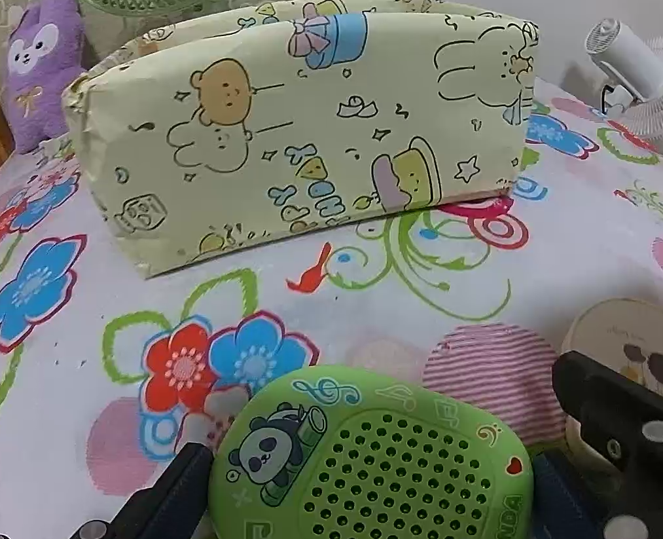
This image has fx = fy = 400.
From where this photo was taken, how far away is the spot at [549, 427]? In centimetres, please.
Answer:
11
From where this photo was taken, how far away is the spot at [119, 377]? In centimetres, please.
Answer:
14
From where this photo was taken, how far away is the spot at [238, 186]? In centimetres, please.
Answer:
16
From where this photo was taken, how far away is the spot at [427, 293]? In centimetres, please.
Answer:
16
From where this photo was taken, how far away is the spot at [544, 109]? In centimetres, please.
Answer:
31
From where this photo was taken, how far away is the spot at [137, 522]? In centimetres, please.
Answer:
7
